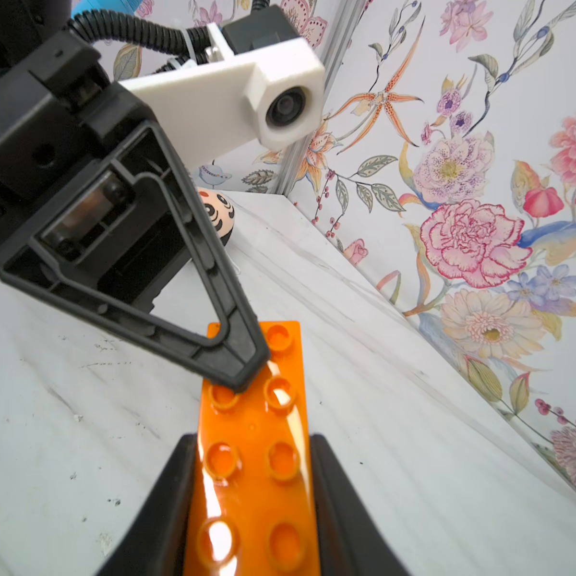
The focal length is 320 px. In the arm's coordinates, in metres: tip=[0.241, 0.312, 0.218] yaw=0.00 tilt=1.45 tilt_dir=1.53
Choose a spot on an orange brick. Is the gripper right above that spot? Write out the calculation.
Orange brick: at (253, 509)
Spot straight below the gripper: (253, 459)
Error right in the picture ≈ -0.004 m
Error up in the picture ≈ -0.017 m
Picture right, in the arm's axes = (cos(yaw), sin(yaw)) = (cos(0.00), sin(0.00)) = (1.000, 0.000)
Picture up, in the arm's axes = (-sin(yaw), cos(yaw)) = (0.000, 1.000)
Move = error right · picture right + error up · picture up = -0.004 · (1.000, 0.000) + (-0.017) · (0.000, 1.000) = (-0.004, -0.017) m
Target = tip + move = (0.241, 0.312) + (-0.004, -0.017) = (0.237, 0.295) m
Distance to move = √((-0.004)² + (-0.017)²) = 0.017 m
Lined up (within 0.02 m)? 0.017 < 0.02, so yes
